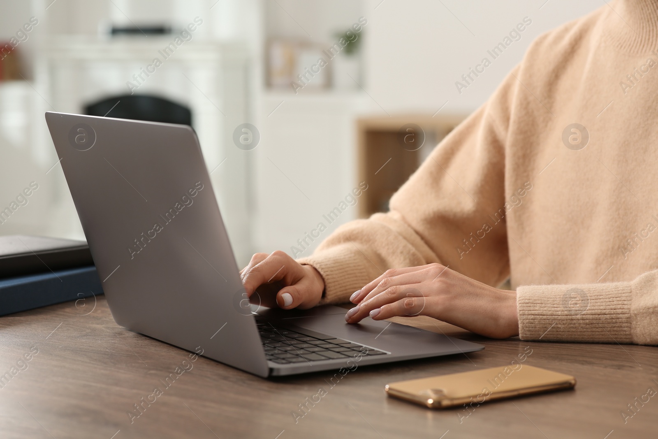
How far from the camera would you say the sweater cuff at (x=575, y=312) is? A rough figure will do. 91 centimeters
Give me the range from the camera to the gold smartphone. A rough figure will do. 75 centimeters
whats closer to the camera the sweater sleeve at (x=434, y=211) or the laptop The laptop
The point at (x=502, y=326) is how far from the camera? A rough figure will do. 91 centimeters
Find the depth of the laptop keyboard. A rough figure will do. 84 centimeters
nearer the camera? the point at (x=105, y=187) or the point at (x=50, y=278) The point at (x=105, y=187)
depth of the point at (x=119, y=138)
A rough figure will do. 81 centimeters
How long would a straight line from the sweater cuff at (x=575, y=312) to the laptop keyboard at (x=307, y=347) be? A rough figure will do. 24 centimeters
